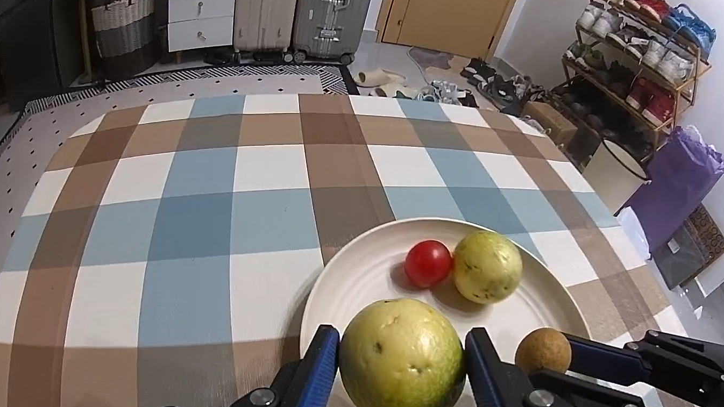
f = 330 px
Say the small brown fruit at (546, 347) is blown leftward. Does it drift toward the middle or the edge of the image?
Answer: the middle
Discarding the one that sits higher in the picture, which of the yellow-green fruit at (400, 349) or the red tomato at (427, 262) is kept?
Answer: the yellow-green fruit
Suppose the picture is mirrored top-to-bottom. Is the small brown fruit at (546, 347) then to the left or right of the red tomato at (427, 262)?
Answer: right
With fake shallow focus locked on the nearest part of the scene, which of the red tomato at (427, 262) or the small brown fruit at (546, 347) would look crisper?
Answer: the small brown fruit
